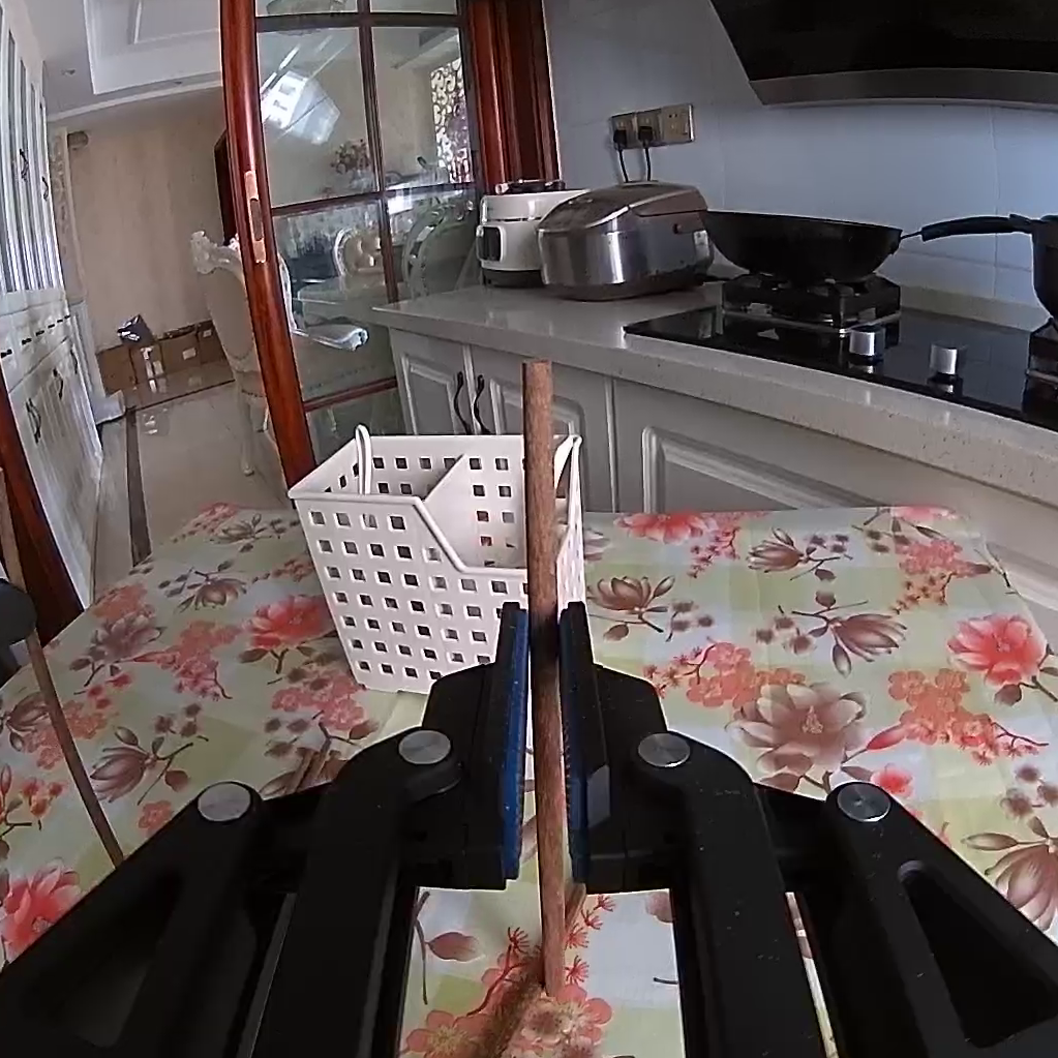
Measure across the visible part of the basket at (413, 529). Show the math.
Actual span ≈ 16.1 cm
Edge pixels: (405, 436), (414, 690)
Apparent span = √((414 - 405)² + (690 - 436)²) = 254 px
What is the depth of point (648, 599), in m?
0.463
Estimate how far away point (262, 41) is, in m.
1.199
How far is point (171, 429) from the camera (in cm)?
366.2
